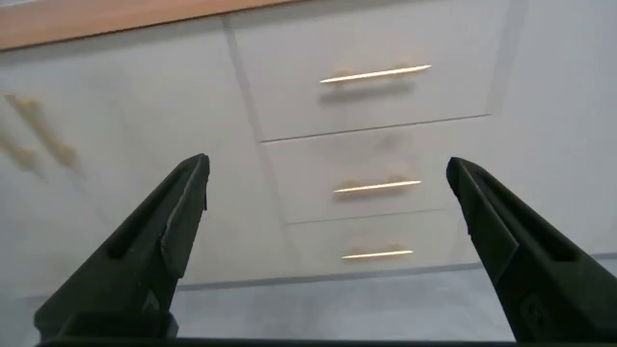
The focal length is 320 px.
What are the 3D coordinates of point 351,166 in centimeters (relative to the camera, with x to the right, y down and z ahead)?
(8.3, -1.2, 58.4)

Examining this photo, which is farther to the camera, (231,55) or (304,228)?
(304,228)

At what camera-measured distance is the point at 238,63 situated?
1.535ft

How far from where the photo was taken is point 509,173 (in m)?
0.60

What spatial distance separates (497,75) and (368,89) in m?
0.20

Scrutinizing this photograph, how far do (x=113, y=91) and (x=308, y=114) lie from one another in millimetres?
310

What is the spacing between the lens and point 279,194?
631mm

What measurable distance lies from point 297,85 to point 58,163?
0.48m

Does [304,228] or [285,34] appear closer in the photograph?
[285,34]

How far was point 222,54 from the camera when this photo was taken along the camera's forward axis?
458 millimetres

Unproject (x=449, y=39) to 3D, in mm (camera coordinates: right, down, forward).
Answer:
(204, -191, 448)

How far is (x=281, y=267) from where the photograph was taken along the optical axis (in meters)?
0.79

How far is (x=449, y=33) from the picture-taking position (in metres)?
0.44

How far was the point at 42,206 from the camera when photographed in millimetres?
662

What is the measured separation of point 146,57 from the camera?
0.46 meters

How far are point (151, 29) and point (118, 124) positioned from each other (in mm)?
186

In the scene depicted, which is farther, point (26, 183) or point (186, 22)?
point (26, 183)

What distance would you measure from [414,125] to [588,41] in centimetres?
26.4

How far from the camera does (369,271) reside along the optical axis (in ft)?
2.90

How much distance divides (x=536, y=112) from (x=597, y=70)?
3.66 inches

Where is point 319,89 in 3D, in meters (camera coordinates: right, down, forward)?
(0.021, -0.131, 0.493)
